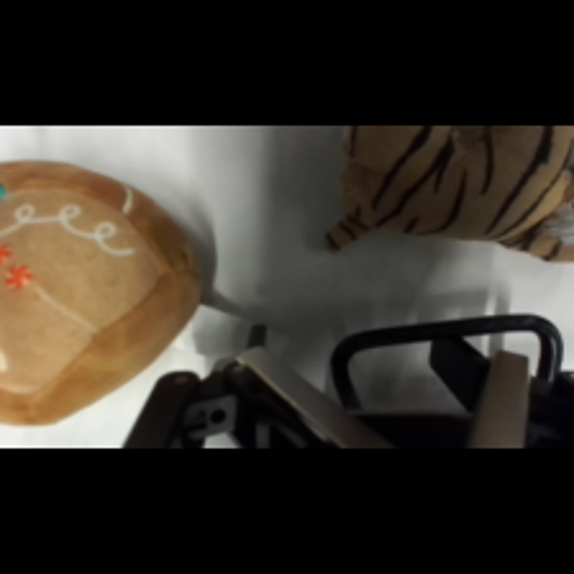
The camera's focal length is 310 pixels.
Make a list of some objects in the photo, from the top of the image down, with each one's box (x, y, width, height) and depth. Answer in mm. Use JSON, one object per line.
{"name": "tiger plush toy", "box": [325, 126, 249, 135], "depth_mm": 108}
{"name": "brown plush toy", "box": [0, 161, 200, 264], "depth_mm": 96}

